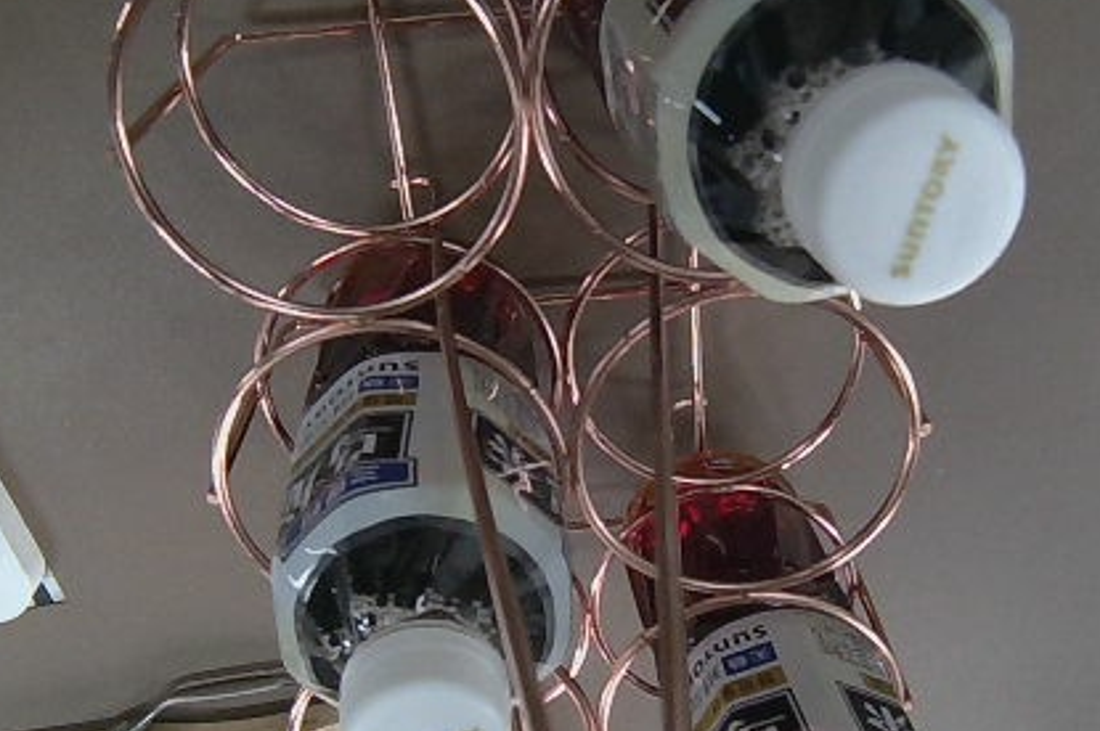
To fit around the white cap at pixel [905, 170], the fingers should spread 3.5 cm.
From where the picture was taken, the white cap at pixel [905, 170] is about 17.6 cm away.
